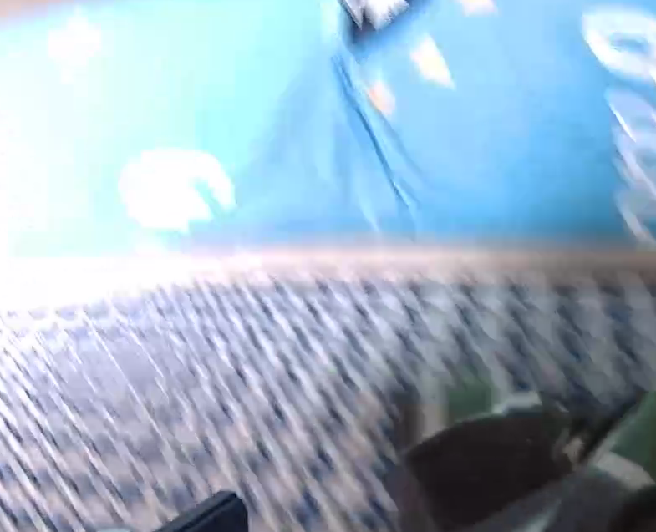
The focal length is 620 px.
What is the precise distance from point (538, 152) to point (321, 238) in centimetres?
13.8

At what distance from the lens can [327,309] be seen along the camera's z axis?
335 mm

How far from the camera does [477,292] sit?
0.33 metres

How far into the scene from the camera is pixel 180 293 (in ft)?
1.22

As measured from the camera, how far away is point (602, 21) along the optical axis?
314mm

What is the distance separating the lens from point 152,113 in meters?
0.39

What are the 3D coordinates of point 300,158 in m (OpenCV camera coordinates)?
(-0.018, -0.064, 0.369)

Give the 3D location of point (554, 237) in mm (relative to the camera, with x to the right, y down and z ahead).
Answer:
(131, -19, 348)

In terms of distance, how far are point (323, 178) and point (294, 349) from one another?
11.1 centimetres

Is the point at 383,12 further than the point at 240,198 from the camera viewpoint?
No

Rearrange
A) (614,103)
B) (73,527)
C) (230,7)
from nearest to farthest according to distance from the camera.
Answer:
1. (73,527)
2. (614,103)
3. (230,7)

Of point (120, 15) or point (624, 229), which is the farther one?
point (120, 15)

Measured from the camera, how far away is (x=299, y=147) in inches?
14.49

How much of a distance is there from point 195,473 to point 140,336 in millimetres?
112

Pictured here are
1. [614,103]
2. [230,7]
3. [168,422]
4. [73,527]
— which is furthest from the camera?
[230,7]

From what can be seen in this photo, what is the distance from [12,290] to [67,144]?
108 millimetres

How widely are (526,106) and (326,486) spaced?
9.16 inches

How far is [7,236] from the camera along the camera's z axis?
0.43 m

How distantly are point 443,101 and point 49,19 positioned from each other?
29.2 centimetres

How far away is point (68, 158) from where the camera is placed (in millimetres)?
407

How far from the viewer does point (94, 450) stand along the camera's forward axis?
273mm

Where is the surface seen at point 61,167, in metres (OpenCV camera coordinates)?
(-0.190, -0.073, 0.410)

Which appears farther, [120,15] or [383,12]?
[120,15]
